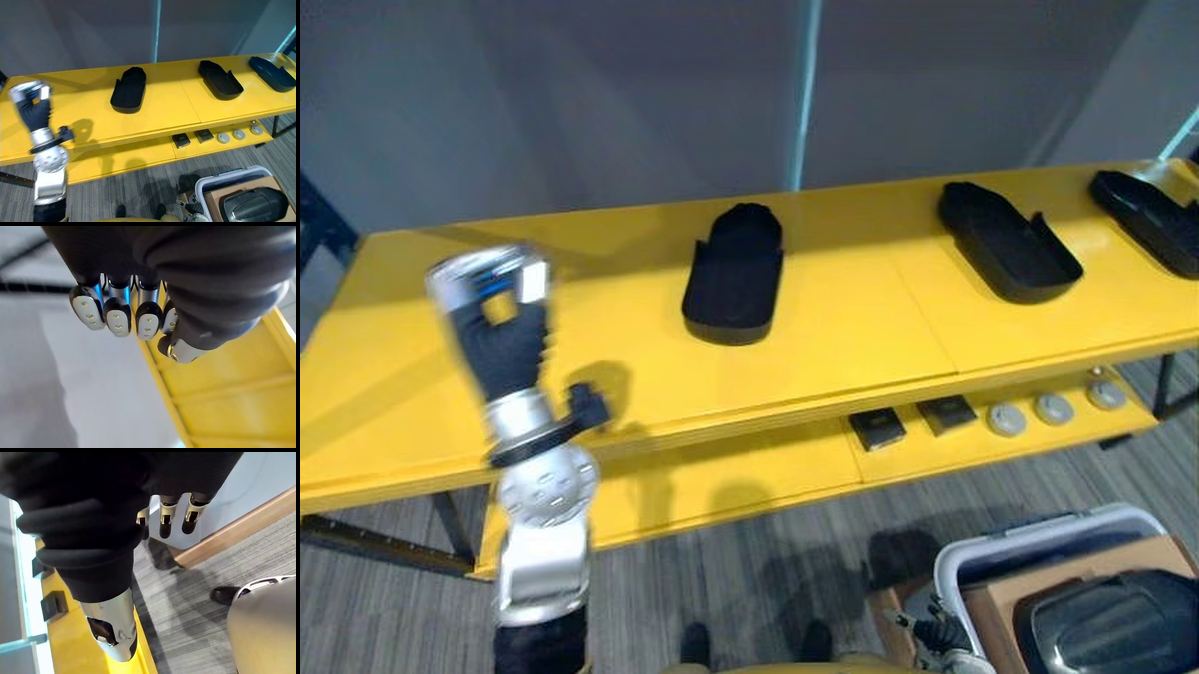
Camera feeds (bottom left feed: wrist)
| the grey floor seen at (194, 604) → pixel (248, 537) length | 33.4 cm |
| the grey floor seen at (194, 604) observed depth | 59.4 cm |
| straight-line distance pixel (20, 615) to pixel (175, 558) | 101.6 cm |
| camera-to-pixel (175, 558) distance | 48.1 cm |
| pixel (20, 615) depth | 86.7 cm |
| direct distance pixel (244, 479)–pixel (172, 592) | 48.5 cm |
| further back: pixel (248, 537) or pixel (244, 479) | Pixel (248, 537) |
